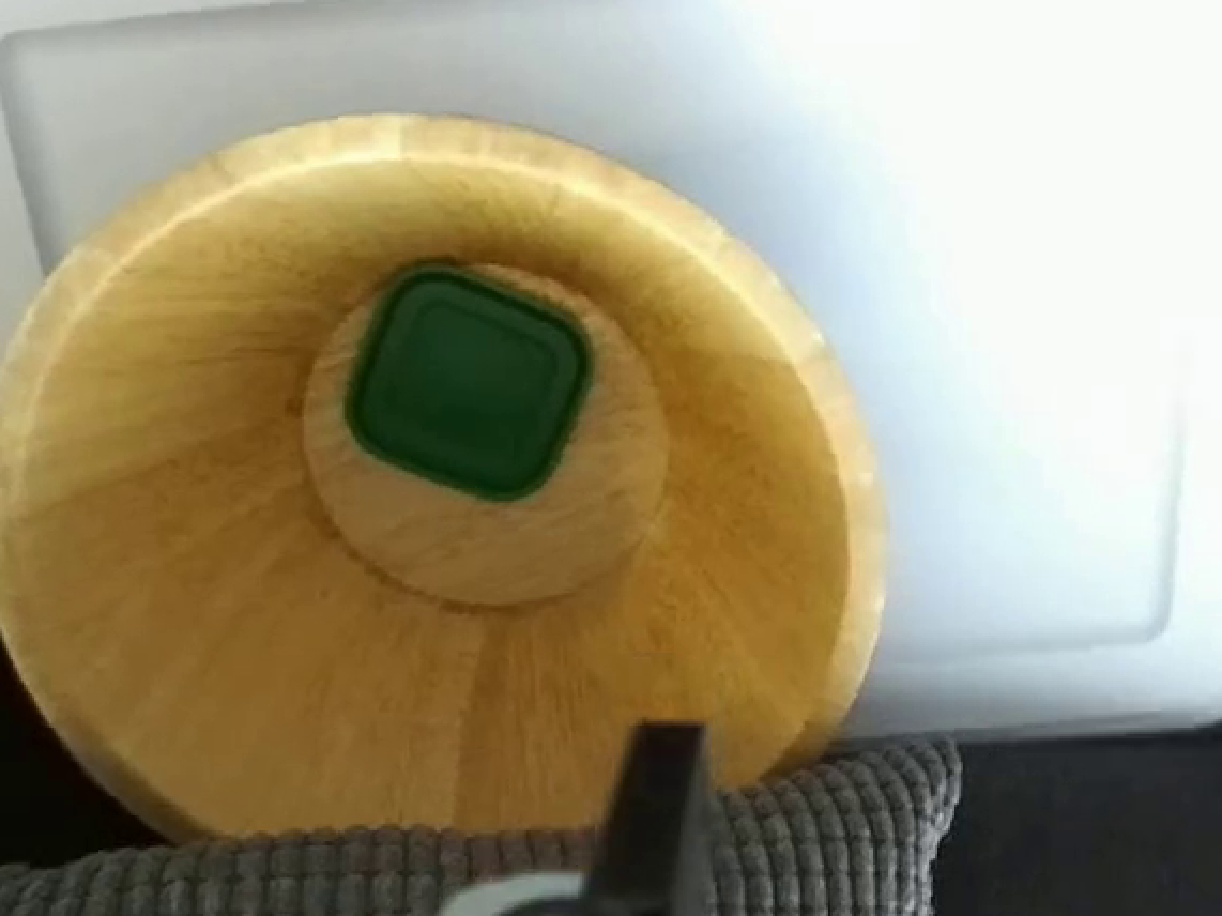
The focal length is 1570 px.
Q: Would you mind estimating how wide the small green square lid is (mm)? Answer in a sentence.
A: The real width of the small green square lid is roughly 92 mm.
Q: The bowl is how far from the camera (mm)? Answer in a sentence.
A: The distance from the camera to the bowl is 608 mm.
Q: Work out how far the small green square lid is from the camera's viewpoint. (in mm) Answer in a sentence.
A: From where the picture was taken, the small green square lid is about 660 mm away.
